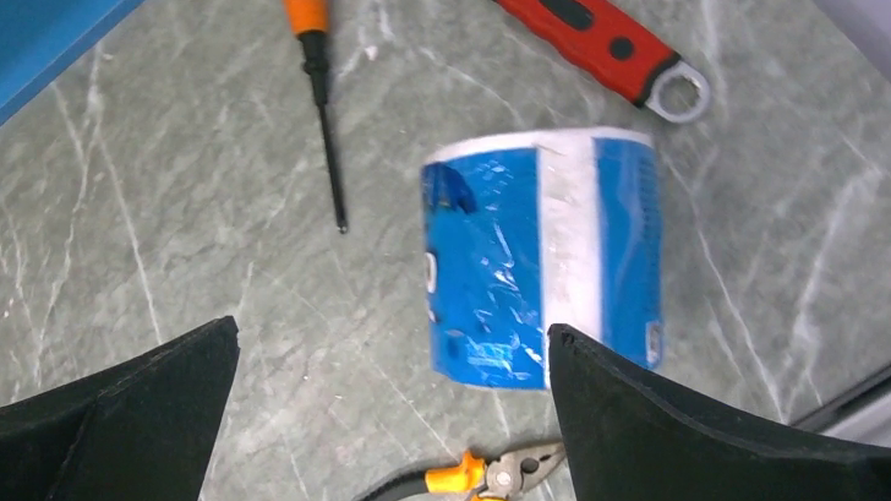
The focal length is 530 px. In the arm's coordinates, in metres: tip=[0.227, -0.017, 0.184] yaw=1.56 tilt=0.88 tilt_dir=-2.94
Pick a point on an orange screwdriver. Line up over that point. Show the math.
Orange screwdriver: pixel (315, 47)
Spot straight below the gripper: (442, 305)
Gap right in the image ≈ -0.095 m
Gap up in the image ≈ 0.148 m
Image right, in the arm's axes = (cos(yaw), sin(yaw)) = (cos(1.56), sin(1.56)) = (0.011, 1.000)
Image up, in the arm's axes = (-sin(yaw), cos(yaw)) = (-1.000, 0.011)
Move = gap right × image right + gap up × image up = -0.095 × (0.011, 1.000) + 0.148 × (-1.000, 0.011) = (-0.149, -0.093) m
New position = tip + move = (0.227, -0.017) + (-0.149, -0.093) = (0.078, -0.110) m
Length of the move = √((-0.149)² + (-0.093)²) = 0.176 m
Lined up to begin with (within 0.02 m)? 0.176 ≥ 0.02, so no
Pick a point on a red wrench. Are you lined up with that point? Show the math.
Red wrench: pixel (596, 41)
Spot straight below the gripper: (442, 305)
Gap right in the image ≈ 0.069 m
Gap up in the image ≈ 0.139 m
Image right, in the arm's axes = (cos(yaw), sin(yaw)) = (cos(1.56), sin(1.56)) = (0.011, 1.000)
Image up, in the arm's axes = (-sin(yaw), cos(yaw)) = (-1.000, 0.011)
Move = gap right × image right + gap up × image up = 0.069 × (0.011, 1.000) + 0.139 × (-1.000, 0.011) = (-0.138, 0.071) m
New position = tip + move = (0.227, -0.017) + (-0.138, 0.071) = (0.089, 0.054) m
Length of the move = √((-0.138)² + 0.071²) = 0.155 m
Lined up (within 0.02 m)? 0.155 ≥ 0.02, so no
